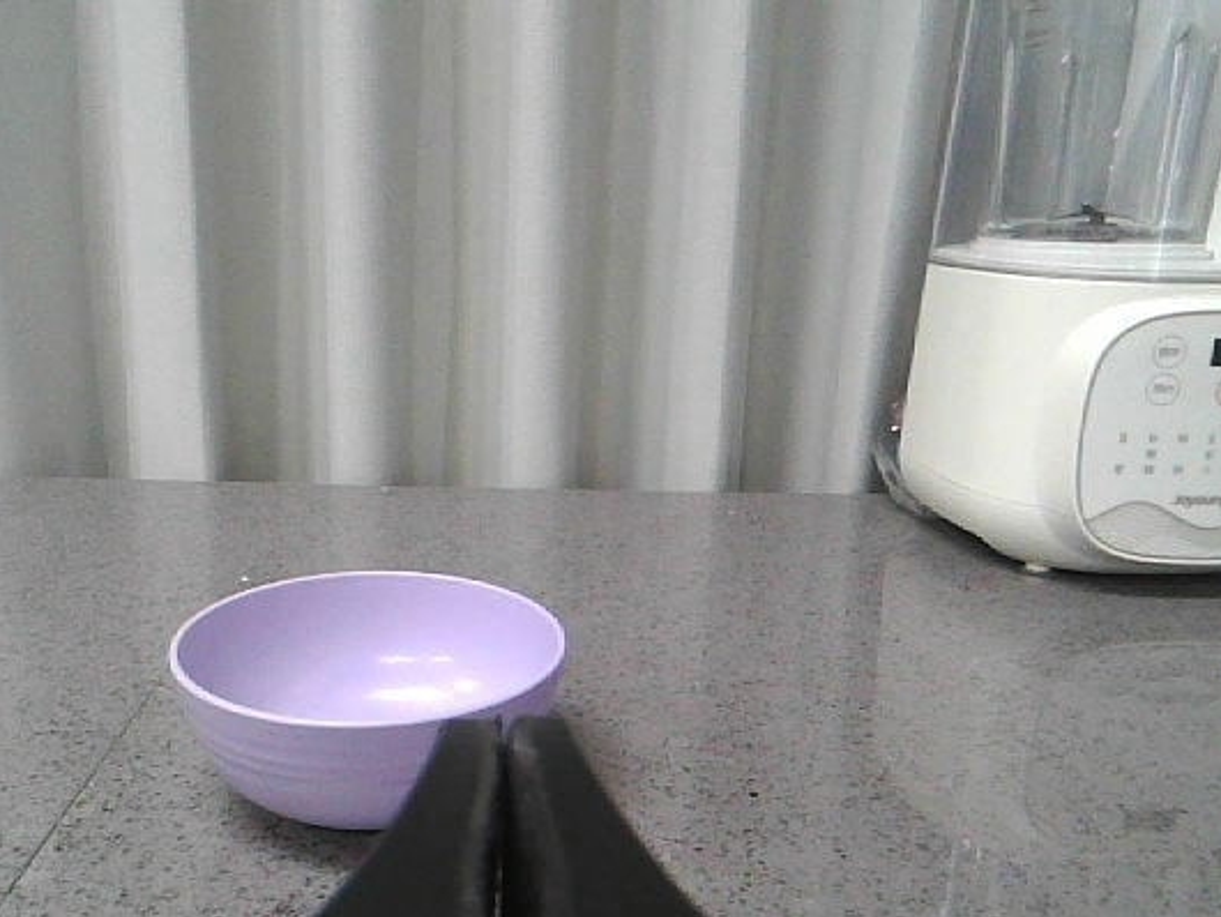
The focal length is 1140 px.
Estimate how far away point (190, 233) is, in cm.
75.9
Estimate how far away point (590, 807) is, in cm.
9.6
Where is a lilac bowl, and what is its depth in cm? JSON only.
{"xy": [321, 680], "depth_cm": 43.2}
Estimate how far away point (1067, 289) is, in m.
0.586
